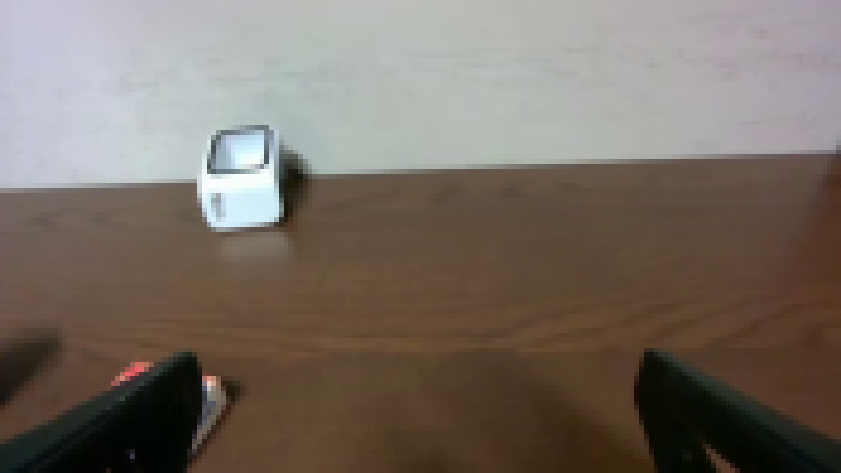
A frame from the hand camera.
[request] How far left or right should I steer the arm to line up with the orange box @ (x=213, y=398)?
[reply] 0.044 m to the left
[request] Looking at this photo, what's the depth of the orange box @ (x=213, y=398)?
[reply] 0.092 m
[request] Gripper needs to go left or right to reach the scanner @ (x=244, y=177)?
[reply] Left
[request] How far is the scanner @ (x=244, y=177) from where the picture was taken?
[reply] 0.467 m
